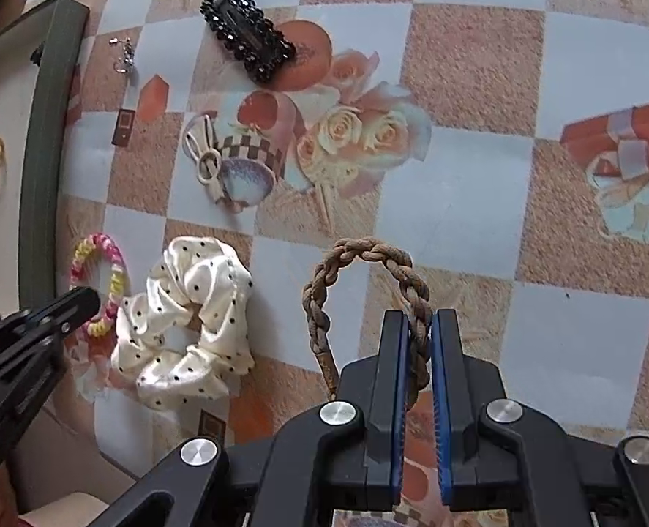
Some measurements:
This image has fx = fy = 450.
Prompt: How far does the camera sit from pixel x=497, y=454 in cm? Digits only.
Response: 6.8

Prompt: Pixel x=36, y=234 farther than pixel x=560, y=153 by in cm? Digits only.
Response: 13.2

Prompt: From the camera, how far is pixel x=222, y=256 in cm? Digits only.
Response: 23.1

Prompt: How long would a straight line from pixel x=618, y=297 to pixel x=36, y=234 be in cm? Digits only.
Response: 38.3

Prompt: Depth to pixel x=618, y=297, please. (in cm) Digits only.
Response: 16.4

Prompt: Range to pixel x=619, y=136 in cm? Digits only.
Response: 15.9

